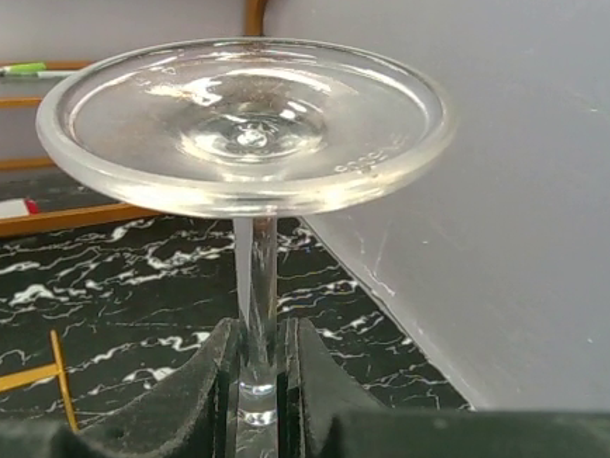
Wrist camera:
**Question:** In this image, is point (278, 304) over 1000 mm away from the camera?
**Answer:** No

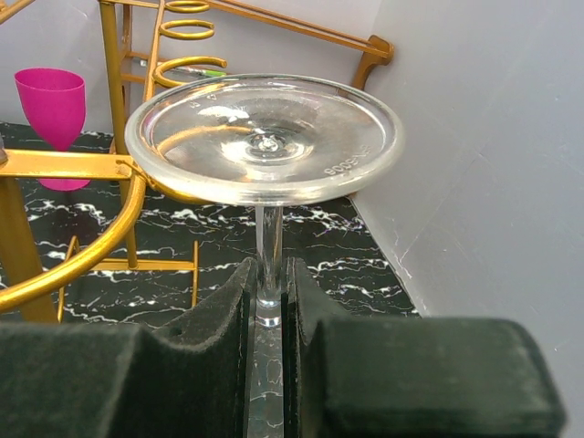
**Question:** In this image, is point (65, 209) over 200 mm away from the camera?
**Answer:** Yes

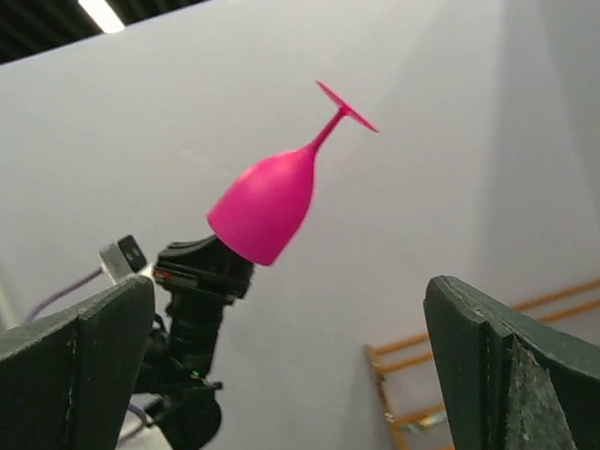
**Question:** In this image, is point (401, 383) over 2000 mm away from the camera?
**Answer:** No

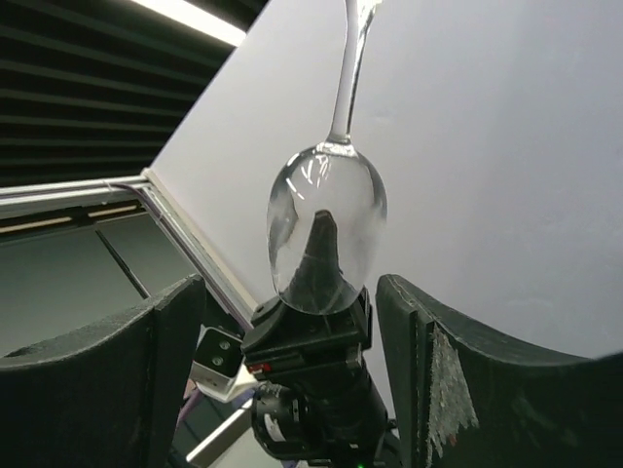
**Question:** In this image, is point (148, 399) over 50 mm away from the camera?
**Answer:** Yes

